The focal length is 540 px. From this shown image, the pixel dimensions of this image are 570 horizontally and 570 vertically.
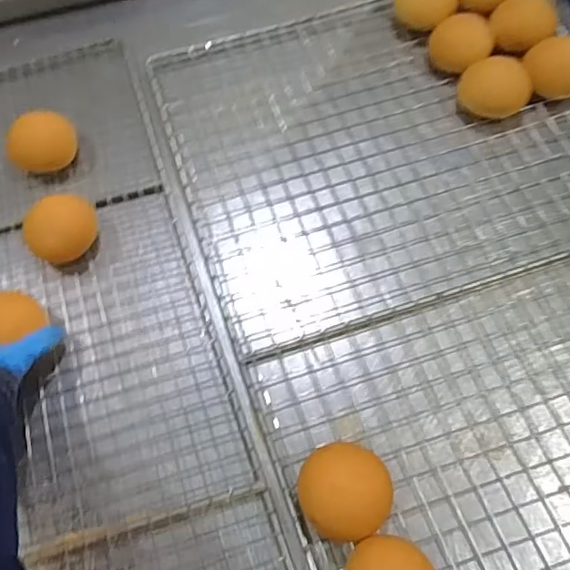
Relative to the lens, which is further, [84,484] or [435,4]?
[435,4]

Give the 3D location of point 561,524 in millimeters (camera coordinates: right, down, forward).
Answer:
(238, 211, 502)

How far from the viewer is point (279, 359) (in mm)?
556

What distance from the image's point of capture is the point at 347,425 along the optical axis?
529 mm

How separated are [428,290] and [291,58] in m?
0.370

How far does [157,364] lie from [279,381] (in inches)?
4.94

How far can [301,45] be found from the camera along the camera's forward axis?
0.747m

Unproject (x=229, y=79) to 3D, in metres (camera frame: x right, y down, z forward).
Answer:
(-0.078, -0.273, 0.723)

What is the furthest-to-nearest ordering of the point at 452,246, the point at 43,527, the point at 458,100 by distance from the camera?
the point at 458,100, the point at 452,246, the point at 43,527

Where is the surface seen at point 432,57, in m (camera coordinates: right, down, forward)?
(0.185, -0.292, 0.725)

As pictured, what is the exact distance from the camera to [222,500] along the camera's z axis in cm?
49.1

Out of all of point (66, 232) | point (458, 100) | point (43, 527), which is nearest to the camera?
point (43, 527)

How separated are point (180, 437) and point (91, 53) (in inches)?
20.96

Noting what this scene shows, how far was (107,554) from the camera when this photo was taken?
18.36 inches

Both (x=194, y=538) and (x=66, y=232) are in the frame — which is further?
(x=66, y=232)

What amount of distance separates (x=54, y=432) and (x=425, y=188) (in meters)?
0.490

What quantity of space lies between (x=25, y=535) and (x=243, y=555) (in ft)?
0.657

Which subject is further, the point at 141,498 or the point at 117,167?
the point at 117,167

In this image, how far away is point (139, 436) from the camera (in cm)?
51.5

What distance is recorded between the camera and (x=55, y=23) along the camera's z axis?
0.761 m

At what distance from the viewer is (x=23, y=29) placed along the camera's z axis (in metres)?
0.762

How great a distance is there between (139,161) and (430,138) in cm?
35.8

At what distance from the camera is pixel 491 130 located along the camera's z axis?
70.0cm
